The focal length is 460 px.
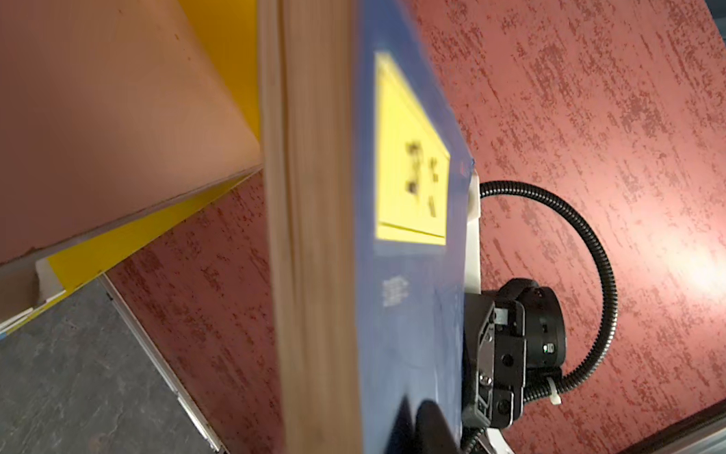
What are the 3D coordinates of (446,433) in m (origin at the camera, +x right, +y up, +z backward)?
(0.015, -0.034, -0.088)

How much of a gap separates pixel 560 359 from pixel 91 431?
55.0cm

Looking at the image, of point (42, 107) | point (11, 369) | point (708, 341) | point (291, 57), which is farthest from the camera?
point (708, 341)

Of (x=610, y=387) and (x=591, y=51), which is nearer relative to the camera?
(x=591, y=51)

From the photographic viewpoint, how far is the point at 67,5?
7.76 inches

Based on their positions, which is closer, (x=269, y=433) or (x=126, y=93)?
(x=126, y=93)

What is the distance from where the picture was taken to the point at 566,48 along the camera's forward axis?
625 mm

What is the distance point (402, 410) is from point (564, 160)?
0.668 meters

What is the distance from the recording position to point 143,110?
0.700 feet

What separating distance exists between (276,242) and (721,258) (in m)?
0.847

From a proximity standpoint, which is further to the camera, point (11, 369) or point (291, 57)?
point (11, 369)

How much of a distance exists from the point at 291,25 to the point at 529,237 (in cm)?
70.7

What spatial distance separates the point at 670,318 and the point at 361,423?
832mm

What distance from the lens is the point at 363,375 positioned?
0.209 feet

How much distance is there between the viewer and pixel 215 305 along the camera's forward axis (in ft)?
2.571

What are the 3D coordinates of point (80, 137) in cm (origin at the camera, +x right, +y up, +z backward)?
(-10.4, 3.2, -16.9)

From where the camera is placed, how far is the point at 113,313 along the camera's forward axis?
2.302ft

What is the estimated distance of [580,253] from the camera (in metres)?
0.714

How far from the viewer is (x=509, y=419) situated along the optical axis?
0.917 ft

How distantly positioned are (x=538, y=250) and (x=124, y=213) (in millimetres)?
653

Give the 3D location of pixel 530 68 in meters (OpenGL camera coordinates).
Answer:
(0.242, 0.215, -0.638)

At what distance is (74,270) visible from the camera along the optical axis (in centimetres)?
38.0

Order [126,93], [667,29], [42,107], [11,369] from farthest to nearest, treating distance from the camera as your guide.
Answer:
[667,29]
[11,369]
[126,93]
[42,107]
